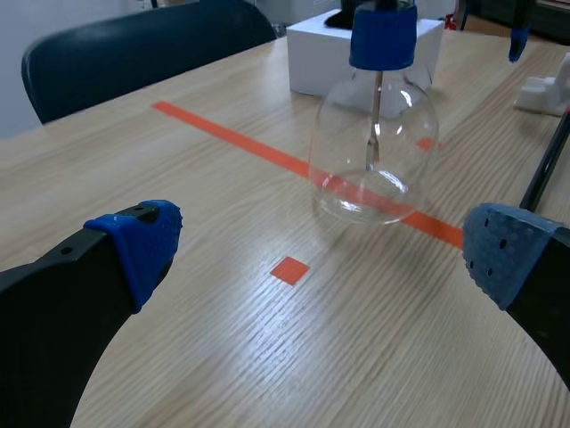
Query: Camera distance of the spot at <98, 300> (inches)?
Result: 3.1
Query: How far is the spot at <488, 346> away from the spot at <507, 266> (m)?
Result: 0.130
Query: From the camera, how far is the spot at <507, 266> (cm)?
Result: 8.8
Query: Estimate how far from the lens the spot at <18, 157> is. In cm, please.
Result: 36.8
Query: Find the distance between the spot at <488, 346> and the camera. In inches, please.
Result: 7.5
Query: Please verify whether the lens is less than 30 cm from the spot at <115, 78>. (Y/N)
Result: N
